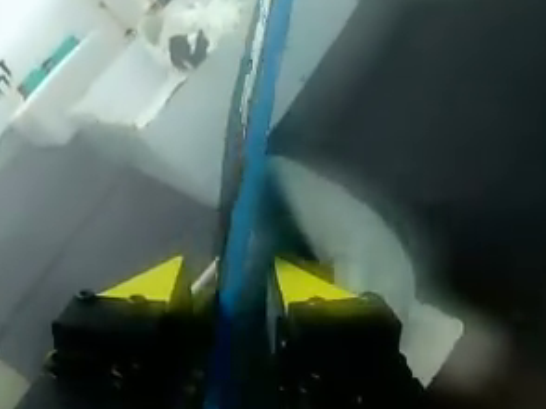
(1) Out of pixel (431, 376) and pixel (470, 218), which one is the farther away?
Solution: Pixel (470, 218), it's more distant.
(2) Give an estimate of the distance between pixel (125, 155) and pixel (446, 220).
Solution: Approximately 0.397 m.
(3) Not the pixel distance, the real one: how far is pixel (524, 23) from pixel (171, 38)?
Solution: approx 0.425 m
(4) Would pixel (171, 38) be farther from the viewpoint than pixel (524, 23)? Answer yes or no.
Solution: yes
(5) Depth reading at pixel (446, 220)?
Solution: Roughly 0.208 m from the viewpoint.
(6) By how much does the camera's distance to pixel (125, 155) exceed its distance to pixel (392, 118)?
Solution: About 0.196 m further away.
